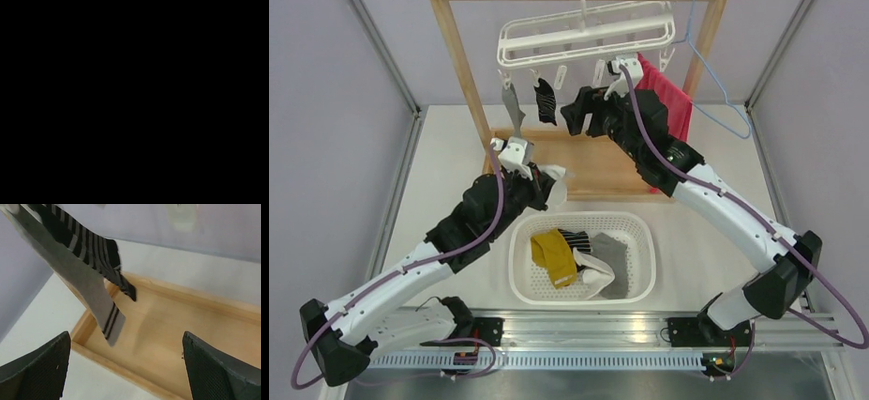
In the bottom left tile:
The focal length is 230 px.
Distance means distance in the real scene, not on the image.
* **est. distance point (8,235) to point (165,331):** 537 millimeters.
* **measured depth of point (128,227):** 710 millimeters.
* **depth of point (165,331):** 528 millimeters.
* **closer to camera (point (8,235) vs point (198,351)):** Point (198,351).
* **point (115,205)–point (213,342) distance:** 456 millimeters.
